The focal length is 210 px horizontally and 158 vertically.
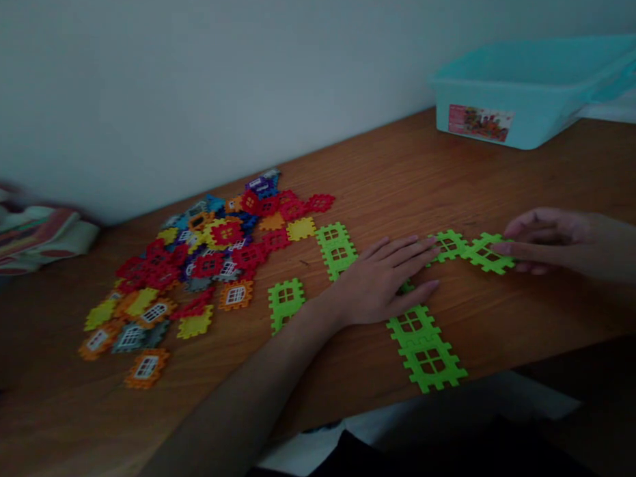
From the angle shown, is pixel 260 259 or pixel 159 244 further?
pixel 159 244

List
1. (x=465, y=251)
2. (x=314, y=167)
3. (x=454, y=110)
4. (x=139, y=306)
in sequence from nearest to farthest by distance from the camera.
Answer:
(x=465, y=251) → (x=454, y=110) → (x=139, y=306) → (x=314, y=167)

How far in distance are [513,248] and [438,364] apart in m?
0.169

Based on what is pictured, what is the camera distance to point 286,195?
453 millimetres

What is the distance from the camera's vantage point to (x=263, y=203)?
45.6 centimetres

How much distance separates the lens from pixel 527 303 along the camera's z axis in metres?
0.190

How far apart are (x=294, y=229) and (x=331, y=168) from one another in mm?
217

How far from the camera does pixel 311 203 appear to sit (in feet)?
1.356

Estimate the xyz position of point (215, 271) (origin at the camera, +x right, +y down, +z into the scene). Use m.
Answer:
(-0.166, 0.070, 0.396)

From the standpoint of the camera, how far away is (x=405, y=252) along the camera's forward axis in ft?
0.826

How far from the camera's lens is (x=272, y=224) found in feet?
1.374

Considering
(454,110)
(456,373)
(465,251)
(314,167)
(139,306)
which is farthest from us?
(314,167)

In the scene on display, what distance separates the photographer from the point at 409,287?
0.248 m

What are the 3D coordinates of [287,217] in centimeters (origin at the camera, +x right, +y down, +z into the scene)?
(-5.4, -5.4, 41.2)

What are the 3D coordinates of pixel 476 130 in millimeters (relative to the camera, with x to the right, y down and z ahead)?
(280, -254, 319)

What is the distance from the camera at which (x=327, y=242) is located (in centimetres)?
34.1

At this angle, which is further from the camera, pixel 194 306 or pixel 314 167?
pixel 314 167

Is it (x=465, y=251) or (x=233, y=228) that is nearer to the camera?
(x=465, y=251)

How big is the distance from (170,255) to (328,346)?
0.385 m

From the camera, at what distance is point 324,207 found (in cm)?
39.5

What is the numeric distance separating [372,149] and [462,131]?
184 millimetres

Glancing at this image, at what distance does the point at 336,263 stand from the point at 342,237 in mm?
58

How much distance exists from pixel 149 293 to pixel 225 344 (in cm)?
20.0
